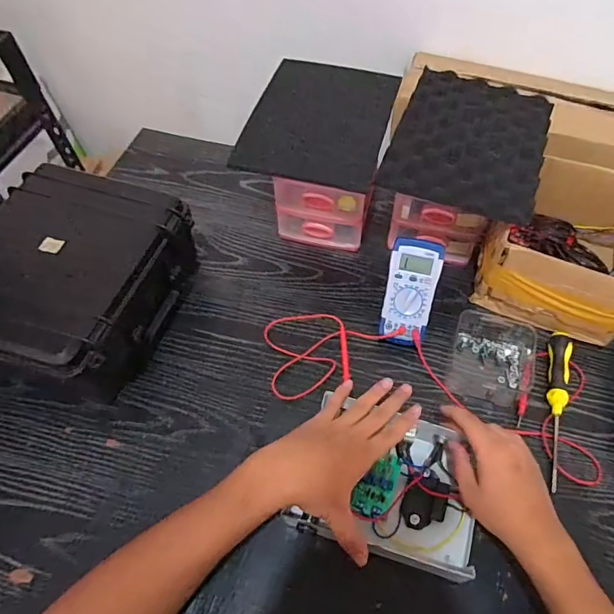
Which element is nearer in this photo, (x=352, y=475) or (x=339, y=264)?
(x=352, y=475)

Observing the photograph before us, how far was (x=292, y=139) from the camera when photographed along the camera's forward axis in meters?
0.653

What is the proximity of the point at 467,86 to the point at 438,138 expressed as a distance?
120mm

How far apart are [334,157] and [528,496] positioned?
499 mm

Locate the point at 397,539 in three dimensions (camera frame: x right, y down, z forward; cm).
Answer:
(10.0, 25.4, 47.3)

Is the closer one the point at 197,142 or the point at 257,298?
the point at 257,298

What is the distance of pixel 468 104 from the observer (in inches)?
24.64

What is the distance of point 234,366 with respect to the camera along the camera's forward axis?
618mm

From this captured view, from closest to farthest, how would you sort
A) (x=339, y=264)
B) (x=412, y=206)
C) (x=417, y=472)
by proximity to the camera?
(x=417, y=472) < (x=412, y=206) < (x=339, y=264)

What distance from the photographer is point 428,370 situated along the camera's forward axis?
59.5 cm

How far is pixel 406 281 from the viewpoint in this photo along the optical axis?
1.955 feet

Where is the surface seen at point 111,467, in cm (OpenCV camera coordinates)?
(-22.9, 19.2, 55.6)

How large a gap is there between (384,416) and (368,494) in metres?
0.093

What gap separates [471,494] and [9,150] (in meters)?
0.829

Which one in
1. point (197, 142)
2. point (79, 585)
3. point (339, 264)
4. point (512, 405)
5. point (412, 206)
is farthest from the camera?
point (197, 142)

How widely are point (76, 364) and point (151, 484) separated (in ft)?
0.535

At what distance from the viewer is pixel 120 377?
0.608 metres

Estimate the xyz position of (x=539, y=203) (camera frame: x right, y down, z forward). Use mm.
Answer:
(366, -161, 689)

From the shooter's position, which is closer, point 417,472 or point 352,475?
point 352,475

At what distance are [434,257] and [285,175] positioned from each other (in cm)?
24.2

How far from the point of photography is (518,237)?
706 mm

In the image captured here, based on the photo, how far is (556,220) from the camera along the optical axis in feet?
2.257

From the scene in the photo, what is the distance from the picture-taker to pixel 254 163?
649mm
